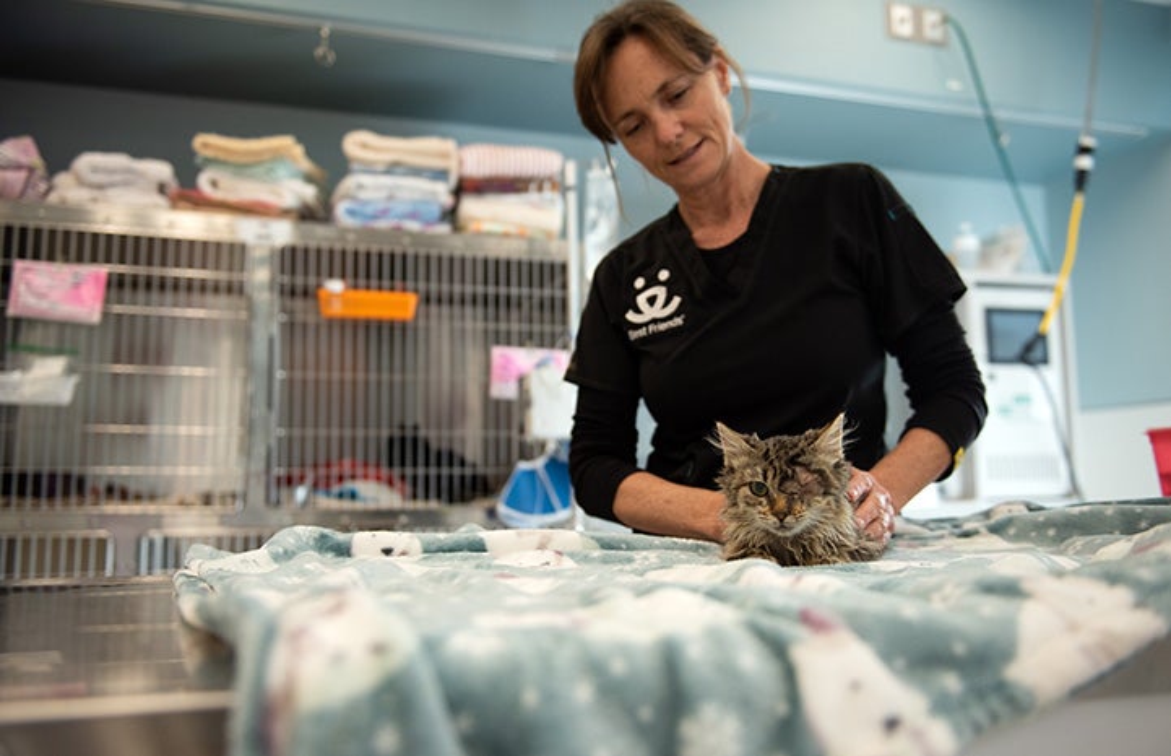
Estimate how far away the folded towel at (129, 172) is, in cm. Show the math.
Edges: (69, 167), (176, 175)
Physical size ~ 27.3 cm
Apparent size = sqrt((176 - 69)**2 + (175 - 167)**2) = 107 px
Focal length ~ 900 px
Depth = focal length * physical size / apparent size = 900 * 27.3 / 107 = 229.6 cm
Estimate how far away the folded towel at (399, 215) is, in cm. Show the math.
Edges: (332, 213), (446, 215)
Physical size ~ 30.7 cm
Apparent size = sqrt((446 - 332)**2 + (215 - 213)**2) = 114 px
Depth = focal length * physical size / apparent size = 900 * 30.7 / 114 = 242.4 cm
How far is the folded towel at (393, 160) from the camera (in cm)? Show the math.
Edges: (340, 143), (459, 165)
Physical size ~ 32.7 cm
Apparent size = sqrt((459 - 340)**2 + (165 - 143)**2) = 121 px
Depth = focal length * physical size / apparent size = 900 * 32.7 / 121 = 243.2 cm
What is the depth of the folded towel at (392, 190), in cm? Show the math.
Edges: (334, 190), (453, 192)
Physical size ~ 32.0 cm
Apparent size = sqrt((453 - 334)**2 + (192 - 190)**2) = 119 px
Depth = focal length * physical size / apparent size = 900 * 32.0 / 119 = 242.0 cm
